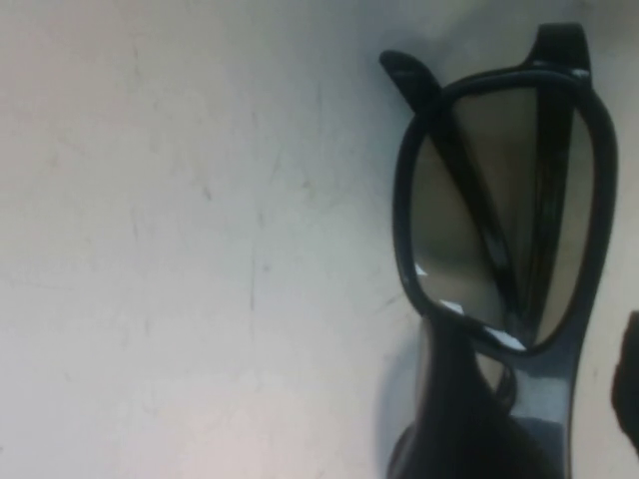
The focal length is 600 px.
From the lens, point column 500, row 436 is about 76 mm away.
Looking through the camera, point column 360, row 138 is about 145 mm away.
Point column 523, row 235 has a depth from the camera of 155 mm.
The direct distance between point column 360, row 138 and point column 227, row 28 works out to 39 mm.
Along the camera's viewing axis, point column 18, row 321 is 147 mm out.
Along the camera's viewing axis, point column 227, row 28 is 134 mm out.
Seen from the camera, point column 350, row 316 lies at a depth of 159 mm.
